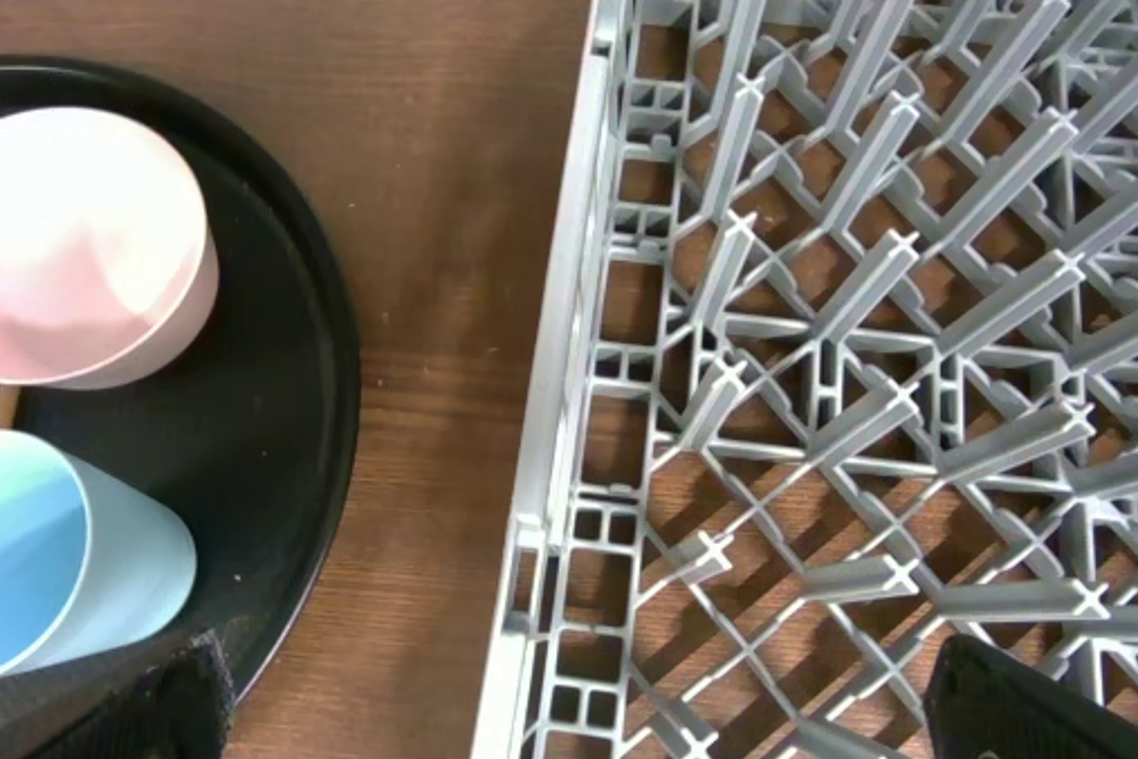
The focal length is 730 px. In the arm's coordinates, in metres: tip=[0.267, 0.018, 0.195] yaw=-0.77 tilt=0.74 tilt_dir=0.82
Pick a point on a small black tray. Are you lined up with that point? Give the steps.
Small black tray: at (227, 434)
Where the gripper would land if it went straight down: (575, 646)
Gap right in the picture ≈ -0.152 m
Gap up in the picture ≈ 0.085 m
Picture right, in the arm's axes = (cos(yaw), sin(yaw)) = (cos(-0.77), sin(-0.77)) = (0.718, -0.696)
Picture up, in the arm's axes = (-sin(yaw), cos(yaw)) = (0.696, 0.718)
Move = gap right × picture right + gap up × picture up = -0.152 × (0.718, -0.696) + 0.085 × (0.696, 0.718) = (-0.050, 0.167) m
Target = tip + move = (0.267, 0.018) + (-0.050, 0.167) = (0.217, 0.185) m
Length of the move = √((-0.050)² + 0.167²) = 0.174 m
Lined up (within 0.02 m)? 0.174 ≥ 0.02, so no
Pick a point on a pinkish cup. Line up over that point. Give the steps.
Pinkish cup: at (48, 250)
Where the gripper would land if it went straight down: (575, 646)
Gap right in the picture ≈ -0.243 m
Gap up in the picture ≈ 0.169 m
Picture right, in the arm's axes = (cos(yaw), sin(yaw)) = (cos(-0.77), sin(-0.77)) = (0.718, -0.696)
Picture up, in the arm's axes = (-sin(yaw), cos(yaw)) = (0.696, 0.718)
Move = gap right × picture right + gap up × picture up = -0.243 × (0.718, -0.696) + 0.169 × (0.696, 0.718) = (-0.057, 0.290) m
Target = tip + move = (0.267, 0.018) + (-0.057, 0.290) = (0.210, 0.308) m
Length of the move = √((-0.057)² + 0.290²) = 0.296 m
Lined up before moving (within 0.02 m)? 0.296 ≥ 0.02, so no
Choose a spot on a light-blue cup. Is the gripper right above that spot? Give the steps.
Light-blue cup: at (23, 560)
Where the gripper would land if it went straight down: (575, 646)
Gap right in the picture ≈ -0.207 m
Gap up in the picture ≈ 0.028 m
Picture right, in the arm's axes = (cos(yaw), sin(yaw)) = (cos(-0.77), sin(-0.77)) = (0.718, -0.696)
Picture up, in the arm's axes = (-sin(yaw), cos(yaw)) = (0.696, 0.718)
Move = gap right × picture right + gap up × picture up = -0.207 × (0.718, -0.696) + 0.028 × (0.696, 0.718) = (-0.129, 0.164) m
Target = tip + move = (0.267, 0.018) + (-0.129, 0.164) = (0.138, 0.182) m
Length of the move = √((-0.129)² + 0.164²) = 0.209 m
Lined up (within 0.02 m)? 0.209 ≥ 0.02, so no
